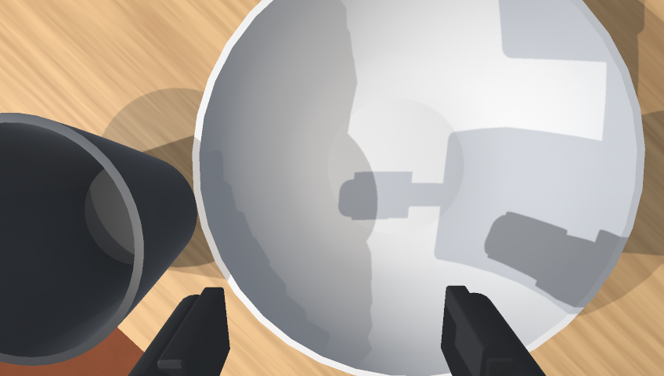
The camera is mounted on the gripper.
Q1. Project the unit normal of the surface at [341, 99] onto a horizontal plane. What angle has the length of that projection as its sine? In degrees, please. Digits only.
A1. 11

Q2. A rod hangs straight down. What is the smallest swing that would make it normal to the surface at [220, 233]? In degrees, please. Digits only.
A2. 72

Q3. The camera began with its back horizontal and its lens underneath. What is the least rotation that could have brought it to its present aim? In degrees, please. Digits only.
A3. 6

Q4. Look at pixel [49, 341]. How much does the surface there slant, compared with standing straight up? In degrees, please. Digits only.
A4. 9

